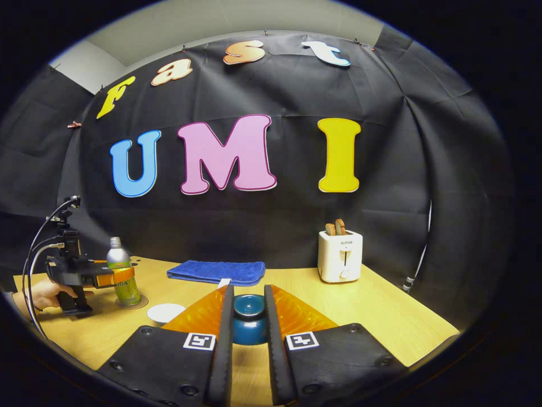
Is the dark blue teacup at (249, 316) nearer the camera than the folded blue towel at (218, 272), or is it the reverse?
the dark blue teacup
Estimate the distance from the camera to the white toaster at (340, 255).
48.0 centimeters
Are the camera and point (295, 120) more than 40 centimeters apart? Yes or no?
yes
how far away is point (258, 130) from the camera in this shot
63.1 centimeters
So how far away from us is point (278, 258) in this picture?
69.1 centimeters
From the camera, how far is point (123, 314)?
22.9 centimeters
